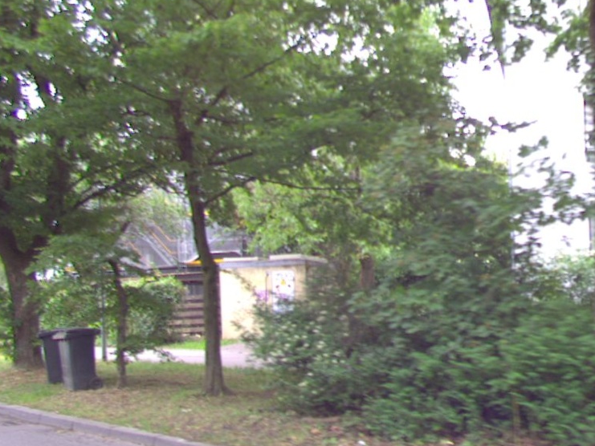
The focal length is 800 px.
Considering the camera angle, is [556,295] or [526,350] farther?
[556,295]

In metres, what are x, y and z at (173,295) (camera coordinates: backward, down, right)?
(-25.69, 2.20, -3.69)

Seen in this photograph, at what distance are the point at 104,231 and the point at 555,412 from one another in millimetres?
11550

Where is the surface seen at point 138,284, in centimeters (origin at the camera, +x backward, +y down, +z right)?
(-1310, 94, -239)

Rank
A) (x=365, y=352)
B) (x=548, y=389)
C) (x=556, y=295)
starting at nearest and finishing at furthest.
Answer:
(x=548, y=389) < (x=556, y=295) < (x=365, y=352)

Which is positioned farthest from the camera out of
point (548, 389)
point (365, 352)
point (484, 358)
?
point (365, 352)

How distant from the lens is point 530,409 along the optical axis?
6.02 meters

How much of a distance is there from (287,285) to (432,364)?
2090 cm

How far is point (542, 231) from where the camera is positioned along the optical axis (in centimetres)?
758

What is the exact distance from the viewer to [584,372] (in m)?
5.82

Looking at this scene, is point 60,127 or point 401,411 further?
point 60,127

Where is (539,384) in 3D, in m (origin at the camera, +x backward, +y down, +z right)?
(-6.00, 1.23, 1.89)

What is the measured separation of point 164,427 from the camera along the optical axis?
10.0 m

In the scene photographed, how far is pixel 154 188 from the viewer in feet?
52.5

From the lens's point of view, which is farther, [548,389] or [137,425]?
[137,425]

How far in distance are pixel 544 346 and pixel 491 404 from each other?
2.20ft

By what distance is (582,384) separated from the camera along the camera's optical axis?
589cm

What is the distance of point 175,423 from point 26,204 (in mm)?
8062

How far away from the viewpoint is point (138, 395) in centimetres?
1278

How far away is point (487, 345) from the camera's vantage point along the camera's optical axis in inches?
262

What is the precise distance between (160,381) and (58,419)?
3.76 metres

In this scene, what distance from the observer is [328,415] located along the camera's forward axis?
28.6 ft

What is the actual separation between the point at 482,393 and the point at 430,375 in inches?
22.2
